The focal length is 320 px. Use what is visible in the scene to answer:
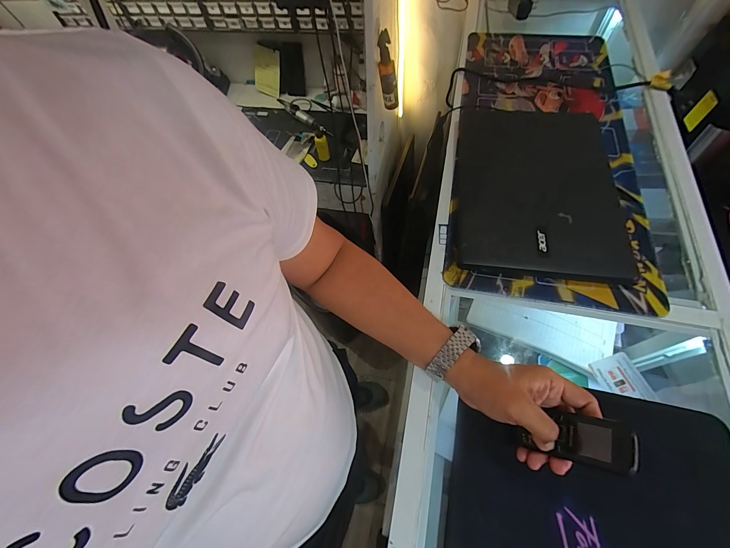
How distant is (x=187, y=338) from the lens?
0.190 m

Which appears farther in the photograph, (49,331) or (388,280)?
(388,280)

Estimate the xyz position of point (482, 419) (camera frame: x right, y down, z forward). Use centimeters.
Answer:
(13.9, 17.1, 37.5)

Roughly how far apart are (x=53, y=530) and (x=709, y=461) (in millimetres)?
578

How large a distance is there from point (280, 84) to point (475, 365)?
4.022 feet

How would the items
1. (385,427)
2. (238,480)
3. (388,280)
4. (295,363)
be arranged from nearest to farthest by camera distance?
(238,480), (295,363), (388,280), (385,427)

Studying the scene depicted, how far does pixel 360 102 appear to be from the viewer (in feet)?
3.766

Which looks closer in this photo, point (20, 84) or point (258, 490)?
point (20, 84)

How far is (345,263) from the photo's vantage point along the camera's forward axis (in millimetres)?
421

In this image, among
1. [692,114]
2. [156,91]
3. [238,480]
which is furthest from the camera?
[692,114]

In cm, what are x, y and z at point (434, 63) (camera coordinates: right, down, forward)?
(23.6, -71.0, 107.1)

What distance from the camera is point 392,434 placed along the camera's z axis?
1304 mm

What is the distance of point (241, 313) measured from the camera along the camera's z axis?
224mm

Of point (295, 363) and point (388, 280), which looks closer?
point (295, 363)

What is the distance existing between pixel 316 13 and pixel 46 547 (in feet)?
3.674

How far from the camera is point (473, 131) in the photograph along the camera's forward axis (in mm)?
602

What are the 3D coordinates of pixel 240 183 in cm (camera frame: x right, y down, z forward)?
(-8.4, -6.1, 21.5)

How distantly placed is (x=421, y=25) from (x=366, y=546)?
1.759m

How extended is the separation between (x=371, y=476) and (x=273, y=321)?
3.991 feet

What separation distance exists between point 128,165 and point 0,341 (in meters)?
0.095

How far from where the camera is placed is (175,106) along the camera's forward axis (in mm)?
183

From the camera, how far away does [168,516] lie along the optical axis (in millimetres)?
220

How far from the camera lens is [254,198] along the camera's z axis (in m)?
0.225
